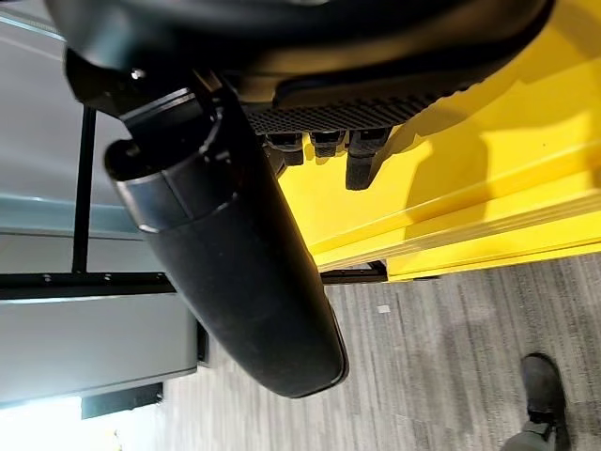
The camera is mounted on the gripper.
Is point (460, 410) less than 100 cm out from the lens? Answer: Yes.
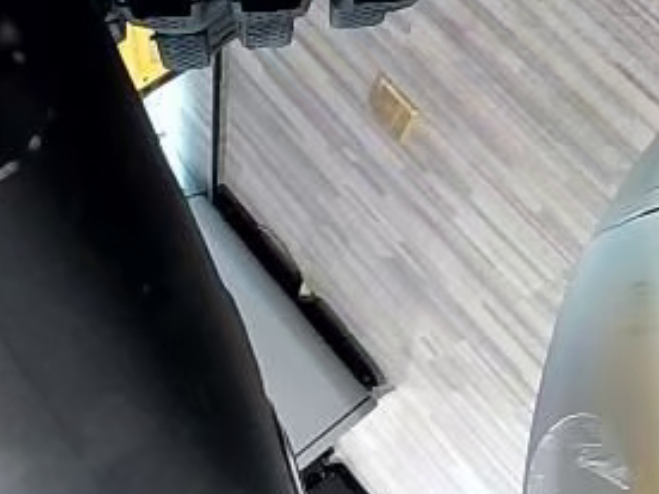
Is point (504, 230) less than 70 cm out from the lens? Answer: No.
